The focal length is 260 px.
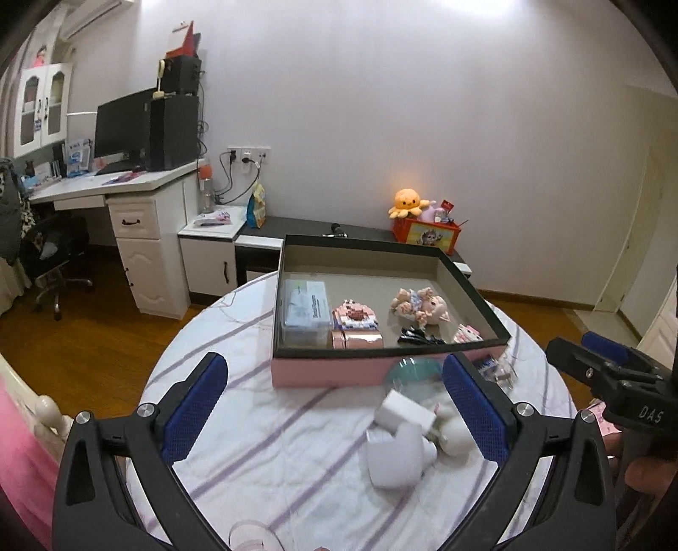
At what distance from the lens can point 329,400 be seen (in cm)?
23.9

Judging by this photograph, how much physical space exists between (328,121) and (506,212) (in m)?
1.247

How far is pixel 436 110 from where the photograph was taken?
1.109 m

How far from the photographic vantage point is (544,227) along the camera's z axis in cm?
143.8

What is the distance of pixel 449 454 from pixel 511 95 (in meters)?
1.773

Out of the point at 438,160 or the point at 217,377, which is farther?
the point at 438,160

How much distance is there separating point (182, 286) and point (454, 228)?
1.452 m

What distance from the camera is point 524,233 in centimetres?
147.7

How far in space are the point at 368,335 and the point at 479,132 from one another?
4.911ft

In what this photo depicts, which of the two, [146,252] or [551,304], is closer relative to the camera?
[146,252]

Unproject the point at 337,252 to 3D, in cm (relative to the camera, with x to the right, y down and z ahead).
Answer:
(0.8, -4.3, 42.9)

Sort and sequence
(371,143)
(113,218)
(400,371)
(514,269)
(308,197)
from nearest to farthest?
(400,371), (113,218), (371,143), (308,197), (514,269)

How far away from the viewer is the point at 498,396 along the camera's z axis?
0.069 metres

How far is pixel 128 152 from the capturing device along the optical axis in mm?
1019

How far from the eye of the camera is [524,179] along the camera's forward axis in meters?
1.271

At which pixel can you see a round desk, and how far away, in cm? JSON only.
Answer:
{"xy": [237, 424], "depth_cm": 19.9}

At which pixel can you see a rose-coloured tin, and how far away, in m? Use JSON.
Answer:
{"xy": [358, 340], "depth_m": 0.250}

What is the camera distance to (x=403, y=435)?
0.551 ft

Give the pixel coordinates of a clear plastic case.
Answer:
(306, 312)

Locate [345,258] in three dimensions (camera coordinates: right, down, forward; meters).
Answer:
(0.022, -0.034, 0.435)
